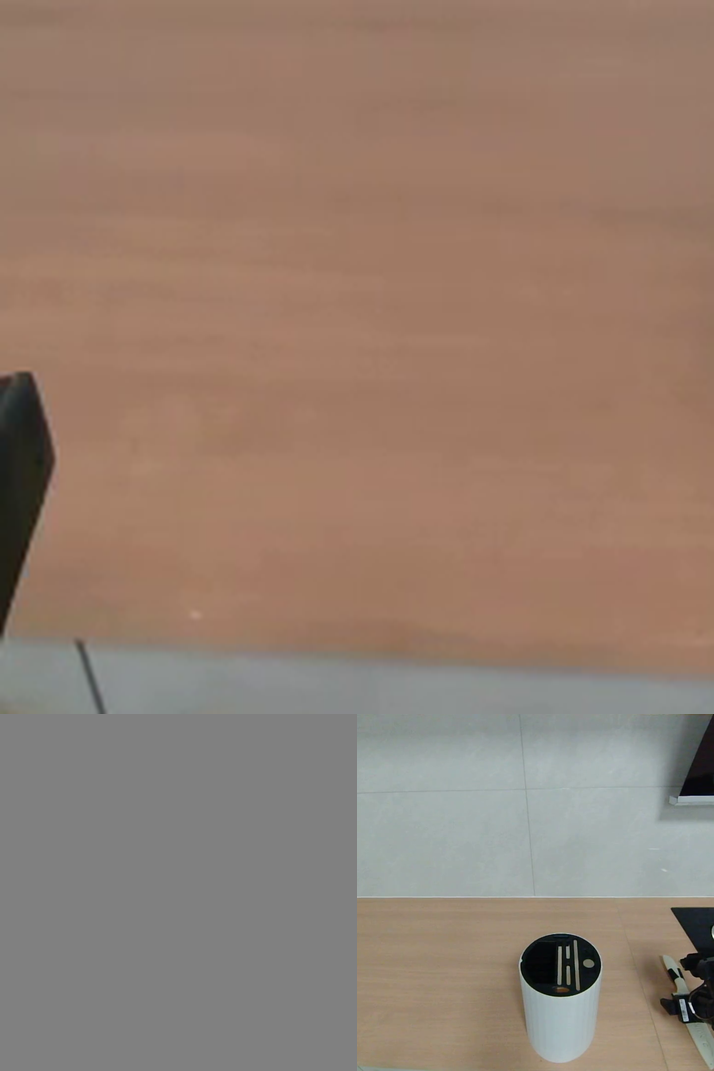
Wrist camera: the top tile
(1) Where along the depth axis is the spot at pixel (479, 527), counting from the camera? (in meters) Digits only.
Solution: 0.410
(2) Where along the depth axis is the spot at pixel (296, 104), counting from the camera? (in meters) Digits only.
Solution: 0.669
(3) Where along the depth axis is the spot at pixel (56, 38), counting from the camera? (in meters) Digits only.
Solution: 0.751
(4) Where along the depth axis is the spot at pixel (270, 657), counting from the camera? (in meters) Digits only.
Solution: 0.379
